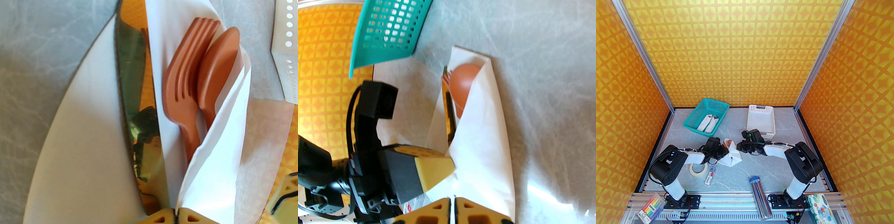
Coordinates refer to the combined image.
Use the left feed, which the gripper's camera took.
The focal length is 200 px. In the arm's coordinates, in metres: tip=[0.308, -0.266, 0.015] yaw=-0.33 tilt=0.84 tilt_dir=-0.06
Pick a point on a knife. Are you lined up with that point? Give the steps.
Knife: at (130, 76)
Spot straight below the gripper: (160, 205)
Offset right in the image ≈ -0.013 m
Offset up in the image ≈ 0.063 m
Image right, in the arm's axes = (cos(yaw), sin(yaw)) = (cos(-0.33), sin(-0.33)) = (0.946, -0.324)
Image up, in the arm's axes = (-sin(yaw), cos(yaw)) = (0.324, 0.946)
Move = offset right × image right + offset up × image up = -0.013 × (0.946, -0.324) + 0.063 × (0.324, 0.946) = (0.008, 0.064) m
Goal = tip + move = (0.308, -0.266) + (0.008, 0.064) = (0.316, -0.202) m
Length of the move = √(0.008² + 0.064²) = 0.064 m
Lined up (within 0.02 m)? 0.064 ≥ 0.02, so no
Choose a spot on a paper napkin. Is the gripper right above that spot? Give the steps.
Paper napkin: at (79, 140)
Spot straight below the gripper: (160, 205)
Offset right in the image ≈ -0.034 m
Offset up in the image ≈ 0.046 m
Image right, in the arm's axes = (cos(yaw), sin(yaw)) = (cos(-0.33), sin(-0.33)) = (0.946, -0.324)
Image up, in the arm's axes = (-sin(yaw), cos(yaw)) = (0.324, 0.946)
Move = offset right × image right + offset up × image up = -0.034 × (0.946, -0.324) + 0.046 × (0.324, 0.946) = (-0.017, 0.055) m
Goal = tip + move = (0.308, -0.266) + (-0.017, 0.055) = (0.291, -0.211) m
Length of the move = √((-0.017)² + 0.055²) = 0.058 m
Lined up (within 0.02 m)? 0.058 ≥ 0.02, so no
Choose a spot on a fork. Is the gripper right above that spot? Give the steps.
Fork: at (186, 76)
Spot straight below the gripper: (160, 205)
Offset right in the image ≈ 0.012 m
Offset up in the image ≈ 0.062 m
Image right, in the arm's axes = (cos(yaw), sin(yaw)) = (cos(-0.33), sin(-0.33)) = (0.946, -0.324)
Image up, in the arm's axes = (-sin(yaw), cos(yaw)) = (0.324, 0.946)
Move = offset right × image right + offset up × image up = 0.012 × (0.946, -0.324) + 0.062 × (0.324, 0.946) = (0.031, 0.055) m
Goal = tip + move = (0.308, -0.266) + (0.031, 0.055) = (0.339, -0.211) m
Length of the move = √(0.031² + 0.055²) = 0.063 m
Lined up (within 0.02 m)? 0.063 ≥ 0.02, so no
